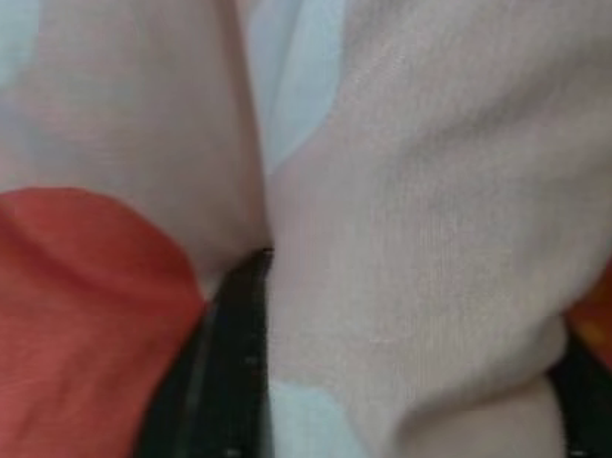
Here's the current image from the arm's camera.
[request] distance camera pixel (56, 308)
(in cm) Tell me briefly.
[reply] Looking through the camera, pixel (56, 308) is about 8.9 cm away.
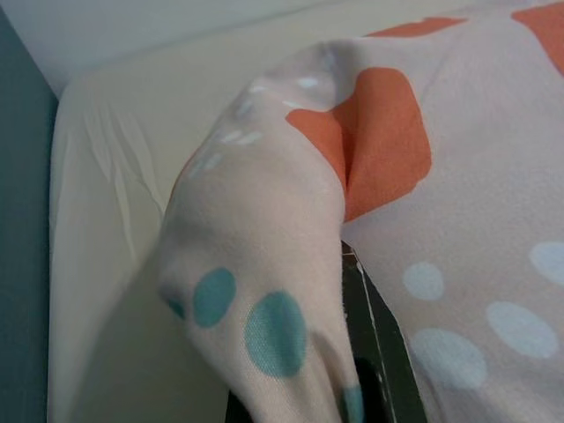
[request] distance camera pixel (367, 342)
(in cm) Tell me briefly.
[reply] Looking through the camera, pixel (367, 342) is about 6.8 cm away.
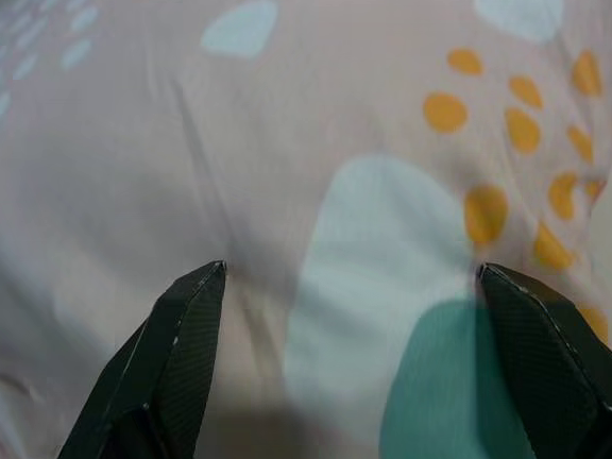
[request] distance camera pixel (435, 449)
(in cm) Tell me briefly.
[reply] Looking through the camera, pixel (435, 449) is about 9.7 cm away.
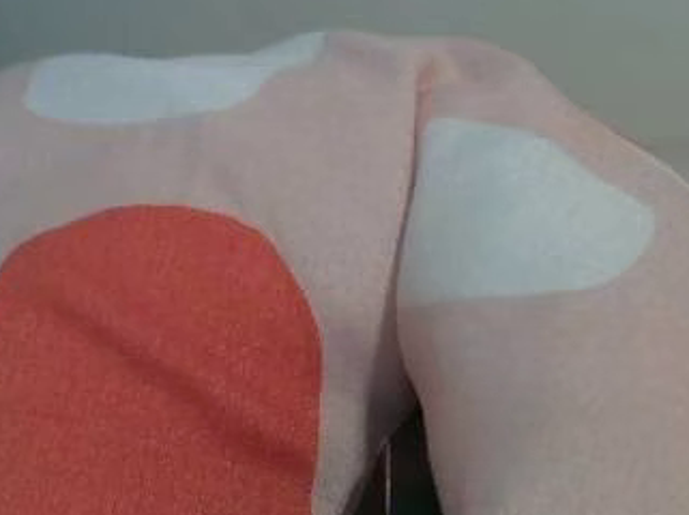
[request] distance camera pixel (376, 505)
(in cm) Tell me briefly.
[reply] Looking through the camera, pixel (376, 505) is about 8.6 cm away.
